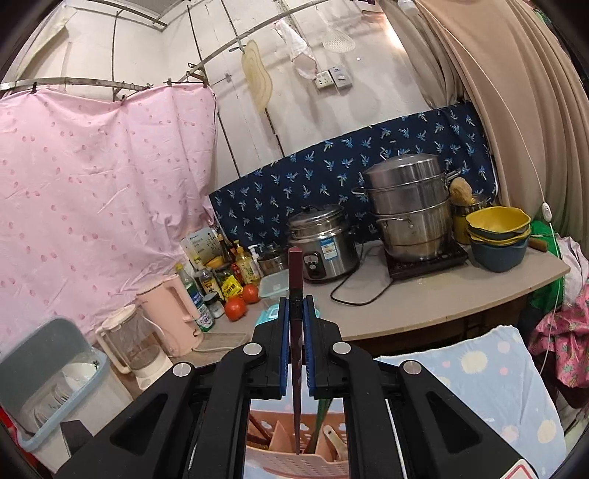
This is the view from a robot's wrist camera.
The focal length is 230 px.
Tell which is farther away: the dark red chopstick at (295, 279) or the surface at (131, 227). surface at (131, 227)
Distance of the surface at (270, 119) from the lens in cm? Digits only. 107.0
For my depth test, please say which of the surface at (388, 127) and the surface at (243, 171) is the farther object. surface at (243, 171)
In this picture, how far from the camera is the surface at (245, 178) in cm? Digits only. 110.3
Depth estimate for the surface at (311, 205), please. Use cm. Digits only. 106.9
Determine whether the surface at (287, 248) is located at a distance greater than 50 cm from the camera. Answer yes or no. yes
